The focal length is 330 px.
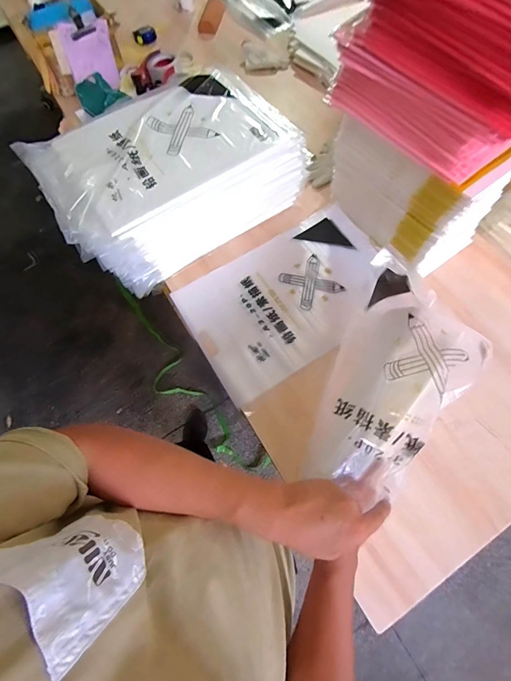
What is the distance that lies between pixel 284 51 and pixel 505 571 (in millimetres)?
1937

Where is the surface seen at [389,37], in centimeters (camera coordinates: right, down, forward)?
(20.1, -45.4, 49.0)

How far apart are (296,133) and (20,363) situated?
4.797 feet

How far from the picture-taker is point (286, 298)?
0.758m

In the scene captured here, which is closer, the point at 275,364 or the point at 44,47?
the point at 275,364

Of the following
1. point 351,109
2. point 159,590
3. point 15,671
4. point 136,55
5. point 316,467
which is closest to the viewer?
point 15,671

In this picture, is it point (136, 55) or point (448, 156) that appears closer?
point (448, 156)

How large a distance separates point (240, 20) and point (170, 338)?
3.903 ft

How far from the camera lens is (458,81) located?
0.474 m

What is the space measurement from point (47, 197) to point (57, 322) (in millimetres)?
1071

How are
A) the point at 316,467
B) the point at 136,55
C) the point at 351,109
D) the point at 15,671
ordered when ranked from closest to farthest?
1. the point at 15,671
2. the point at 316,467
3. the point at 351,109
4. the point at 136,55

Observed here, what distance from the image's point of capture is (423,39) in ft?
1.542

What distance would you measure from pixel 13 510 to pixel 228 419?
3.786 ft

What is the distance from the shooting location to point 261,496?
35.1 centimetres

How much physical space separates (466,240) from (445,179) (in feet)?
1.040

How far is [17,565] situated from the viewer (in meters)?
0.212

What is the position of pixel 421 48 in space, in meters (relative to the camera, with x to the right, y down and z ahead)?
(0.243, -0.427, 0.479)

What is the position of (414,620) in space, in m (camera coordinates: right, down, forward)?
(0.575, 1.012, 1.183)

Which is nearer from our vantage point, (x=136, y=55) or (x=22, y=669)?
(x=22, y=669)

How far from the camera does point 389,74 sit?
1.724 ft

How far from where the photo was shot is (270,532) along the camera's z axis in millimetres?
342

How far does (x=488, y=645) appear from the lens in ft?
3.611

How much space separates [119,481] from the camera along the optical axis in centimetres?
33.5
